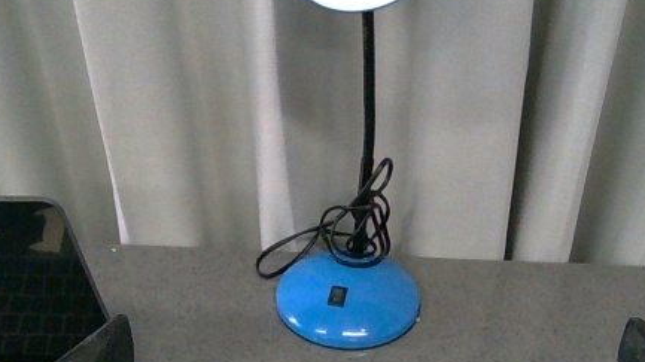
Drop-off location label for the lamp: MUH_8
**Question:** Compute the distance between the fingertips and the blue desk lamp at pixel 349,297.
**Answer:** roughly 17.3 inches

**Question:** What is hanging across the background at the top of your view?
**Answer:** It is a pale curtain hanging in folds.

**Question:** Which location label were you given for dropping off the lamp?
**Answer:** MUH_8

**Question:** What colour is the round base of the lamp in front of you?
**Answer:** The lamp's base is blue.

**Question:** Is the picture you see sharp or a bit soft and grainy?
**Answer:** A bit soft and grainy.

